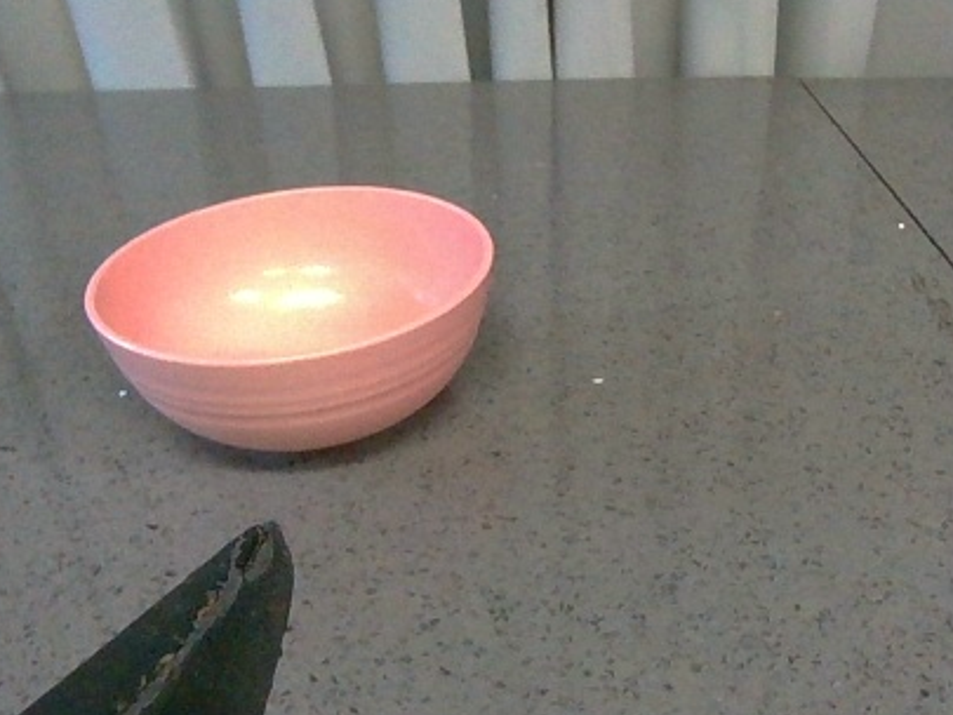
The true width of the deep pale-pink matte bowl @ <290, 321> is 11.8 centimetres.
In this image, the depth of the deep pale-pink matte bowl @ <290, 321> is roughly 39.3 centimetres.
